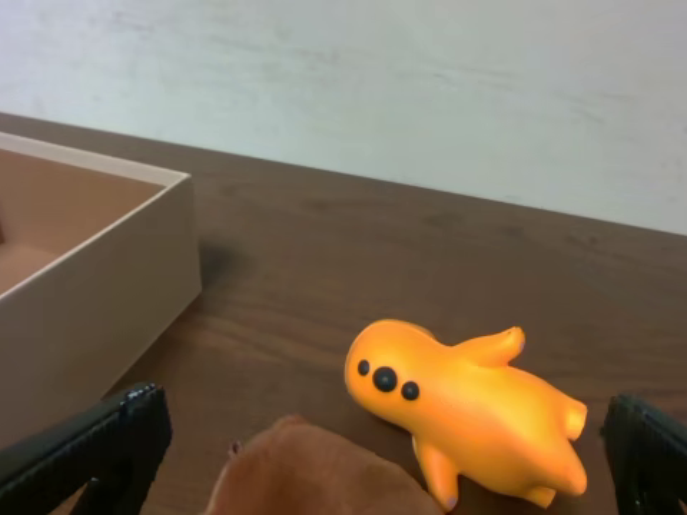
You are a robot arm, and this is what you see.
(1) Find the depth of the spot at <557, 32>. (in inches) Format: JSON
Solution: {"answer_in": 19.0}
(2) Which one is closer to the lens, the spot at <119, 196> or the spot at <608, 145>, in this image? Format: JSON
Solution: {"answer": "spot at <119, 196>"}
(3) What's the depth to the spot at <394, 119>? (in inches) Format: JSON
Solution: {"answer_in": 22.6}
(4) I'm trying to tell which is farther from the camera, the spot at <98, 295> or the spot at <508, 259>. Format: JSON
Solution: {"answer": "spot at <508, 259>"}
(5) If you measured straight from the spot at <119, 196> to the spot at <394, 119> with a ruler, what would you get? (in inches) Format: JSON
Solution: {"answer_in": 13.3}
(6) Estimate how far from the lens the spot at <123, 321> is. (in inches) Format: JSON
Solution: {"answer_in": 11.8}
